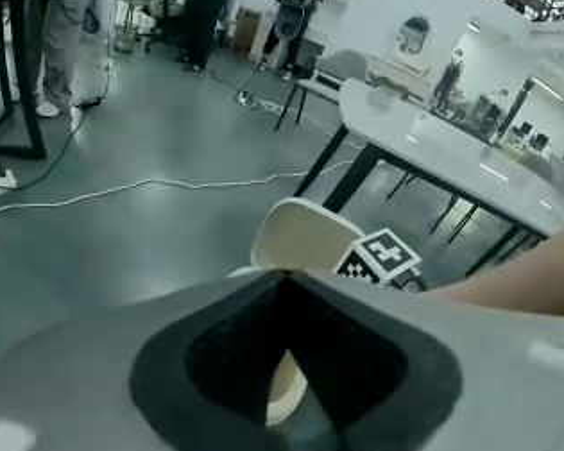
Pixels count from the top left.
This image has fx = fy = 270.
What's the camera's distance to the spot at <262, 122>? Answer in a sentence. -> The range from the camera to the spot at <262, 122> is 1974 mm.
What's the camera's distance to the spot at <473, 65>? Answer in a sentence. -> The range from the camera to the spot at <473, 65> is 4201 mm.
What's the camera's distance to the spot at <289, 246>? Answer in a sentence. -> The range from the camera to the spot at <289, 246> is 516 mm.
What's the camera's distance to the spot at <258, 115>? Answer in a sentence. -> The range from the camera to the spot at <258, 115> is 2035 mm.
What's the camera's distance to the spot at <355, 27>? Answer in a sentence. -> The range from the camera to the spot at <355, 27> is 2857 mm.
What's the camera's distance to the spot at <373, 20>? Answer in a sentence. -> The range from the camera to the spot at <373, 20> is 2761 mm.
